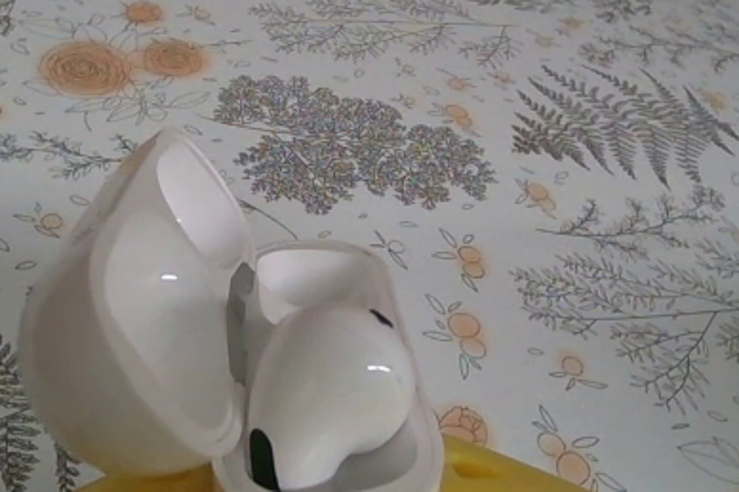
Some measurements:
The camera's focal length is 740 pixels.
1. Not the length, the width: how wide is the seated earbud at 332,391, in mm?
My estimate is 15 mm.
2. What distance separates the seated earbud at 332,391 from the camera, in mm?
The camera is 65 mm from the seated earbud at 332,391.
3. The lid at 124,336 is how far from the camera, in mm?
The lid at 124,336 sits about 61 mm away.
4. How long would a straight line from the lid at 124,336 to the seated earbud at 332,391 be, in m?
approx 0.018 m
